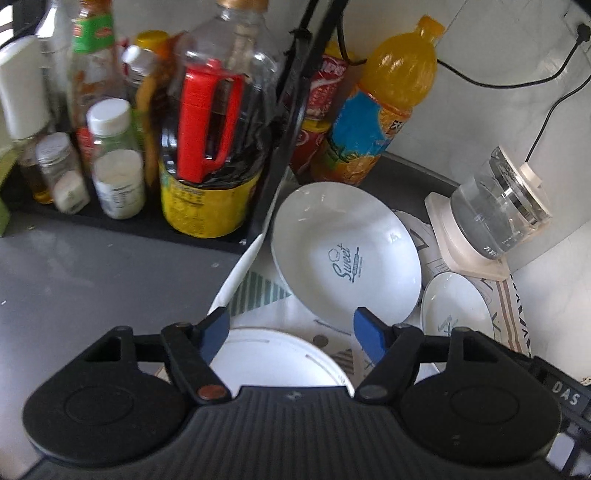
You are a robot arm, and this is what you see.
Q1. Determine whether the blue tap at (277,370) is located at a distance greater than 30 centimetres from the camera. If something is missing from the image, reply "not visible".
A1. not visible

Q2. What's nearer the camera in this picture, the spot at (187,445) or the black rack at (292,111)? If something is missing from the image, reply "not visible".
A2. the spot at (187,445)

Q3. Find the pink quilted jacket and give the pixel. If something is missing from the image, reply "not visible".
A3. not visible

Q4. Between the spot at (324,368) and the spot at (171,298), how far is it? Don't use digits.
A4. sixteen centimetres

